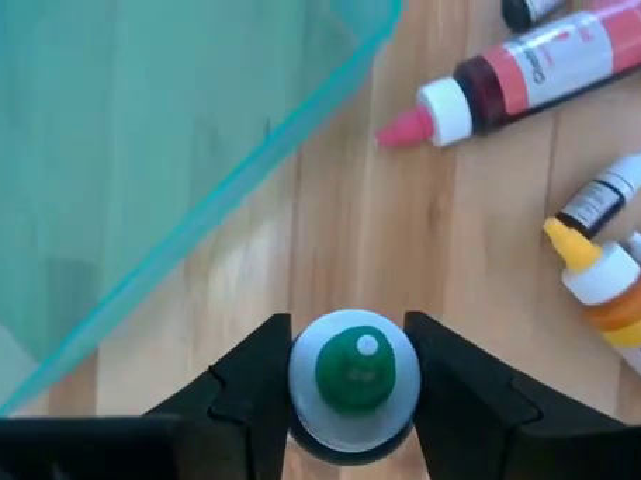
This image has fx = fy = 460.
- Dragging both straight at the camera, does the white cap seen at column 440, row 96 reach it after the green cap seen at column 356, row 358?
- yes
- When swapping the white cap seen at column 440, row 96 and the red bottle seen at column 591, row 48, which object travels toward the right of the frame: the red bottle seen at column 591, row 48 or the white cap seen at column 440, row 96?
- the white cap
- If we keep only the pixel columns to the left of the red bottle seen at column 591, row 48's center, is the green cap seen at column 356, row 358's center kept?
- yes
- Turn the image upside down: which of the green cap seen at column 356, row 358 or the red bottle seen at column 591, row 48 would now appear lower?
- the red bottle
